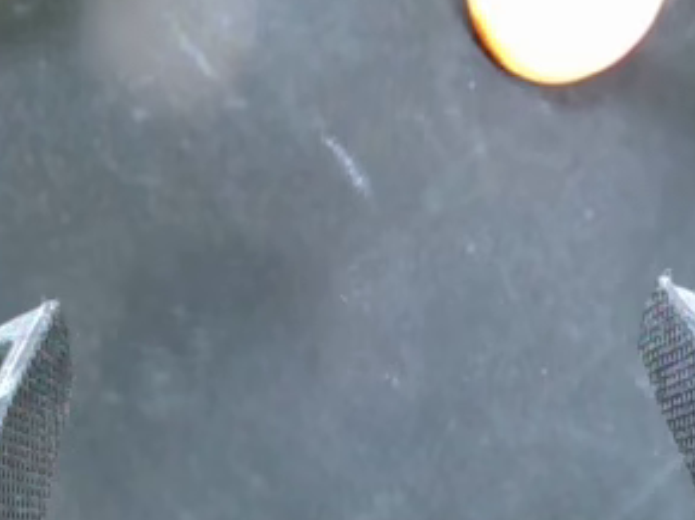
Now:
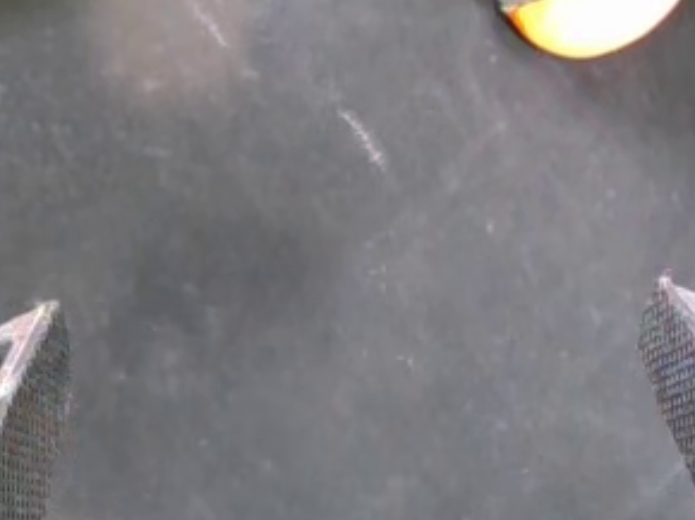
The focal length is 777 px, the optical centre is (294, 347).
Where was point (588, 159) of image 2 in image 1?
[565, 180]
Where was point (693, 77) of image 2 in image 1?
[667, 100]
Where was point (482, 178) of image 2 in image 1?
[463, 200]
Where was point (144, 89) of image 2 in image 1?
[134, 119]
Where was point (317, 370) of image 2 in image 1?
[304, 388]
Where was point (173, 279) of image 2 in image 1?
[163, 302]
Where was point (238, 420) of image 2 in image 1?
[227, 438]
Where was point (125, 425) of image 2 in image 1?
[117, 444]
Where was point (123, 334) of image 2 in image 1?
[114, 356]
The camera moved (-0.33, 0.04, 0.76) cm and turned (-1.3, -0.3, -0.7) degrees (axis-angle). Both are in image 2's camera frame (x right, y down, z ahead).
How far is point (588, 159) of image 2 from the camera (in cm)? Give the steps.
Match in image 1: (565, 180)
Lens distortion: small
With the camera's turn undone = (565, 180) rotated by (1.3, 0.3, 0.7) degrees = (573, 165)
Shift in x = 573 - 588 = -15 px
Pixels from centre = 573 - 294 = 279 px
Depth = (focal length * move right - pixels from centre * move ahead) / shift = (777 * (-0.33) - 279 * 0.76) / (-15) = (-256.41 - 212.04) / (-15) = -468.45 / (-15) = 31.2 cm
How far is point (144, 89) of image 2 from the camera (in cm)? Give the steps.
Match in image 1: (134, 119)
Lens distortion: small
With the camera's turn undone = (134, 119) rotated by (1.3, 0.3, 0.7) degrees = (140, 98)
Shift in y = 98 - 89 = 9 px, too small to triangulate
Depth by eye ≈ 26.1 cm
